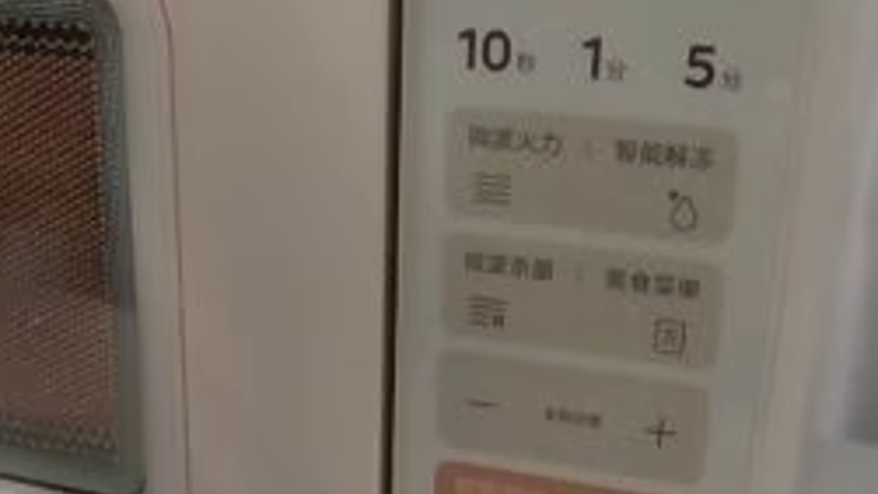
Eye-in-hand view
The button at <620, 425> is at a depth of 29.4 centimeters.
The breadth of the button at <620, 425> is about 2.1 centimeters.
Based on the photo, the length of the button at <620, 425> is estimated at 5.8 centimeters.
